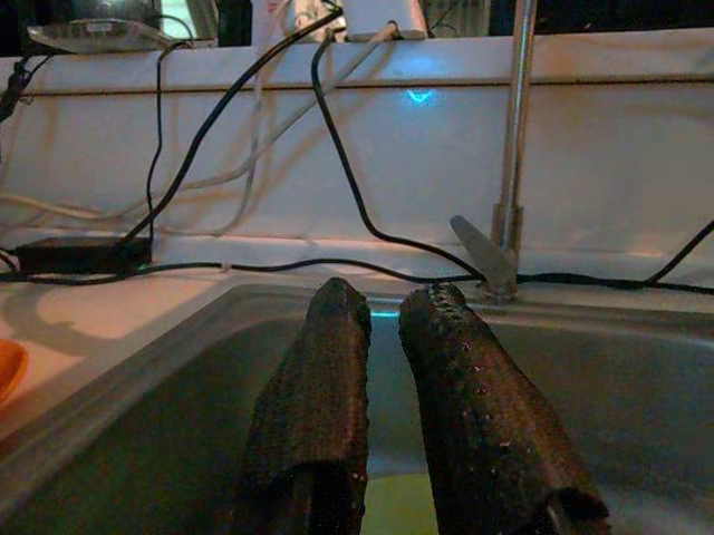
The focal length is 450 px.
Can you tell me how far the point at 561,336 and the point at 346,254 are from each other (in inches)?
8.92

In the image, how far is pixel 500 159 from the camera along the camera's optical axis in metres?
0.429

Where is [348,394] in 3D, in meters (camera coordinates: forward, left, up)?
(0.064, 0.001, -0.019)

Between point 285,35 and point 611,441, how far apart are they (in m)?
0.482

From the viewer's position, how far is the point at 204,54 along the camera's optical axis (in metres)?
0.455

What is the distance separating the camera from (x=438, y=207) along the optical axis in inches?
17.85

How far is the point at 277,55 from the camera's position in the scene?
0.438 metres

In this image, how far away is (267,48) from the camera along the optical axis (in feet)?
1.431

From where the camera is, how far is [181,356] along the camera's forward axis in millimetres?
319

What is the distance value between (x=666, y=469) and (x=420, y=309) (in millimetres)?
396

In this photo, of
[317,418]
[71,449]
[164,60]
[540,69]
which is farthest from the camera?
[164,60]

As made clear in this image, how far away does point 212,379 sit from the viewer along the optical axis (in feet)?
1.097

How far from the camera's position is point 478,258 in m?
0.387

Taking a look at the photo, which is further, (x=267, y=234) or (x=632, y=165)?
(x=267, y=234)

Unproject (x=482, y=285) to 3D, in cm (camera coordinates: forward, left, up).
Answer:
(43.4, -12.3, -2.3)

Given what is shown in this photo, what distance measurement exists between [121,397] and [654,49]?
19.23 inches

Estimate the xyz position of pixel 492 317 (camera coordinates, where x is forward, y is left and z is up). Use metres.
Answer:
(0.386, -0.118, -0.047)

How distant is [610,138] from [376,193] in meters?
0.227

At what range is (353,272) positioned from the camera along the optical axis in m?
0.480

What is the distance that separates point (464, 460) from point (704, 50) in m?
0.460

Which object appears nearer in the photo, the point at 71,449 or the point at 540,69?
the point at 71,449

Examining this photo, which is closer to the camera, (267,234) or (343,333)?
(343,333)

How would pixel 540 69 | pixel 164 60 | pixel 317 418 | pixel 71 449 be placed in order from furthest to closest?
pixel 164 60
pixel 540 69
pixel 71 449
pixel 317 418
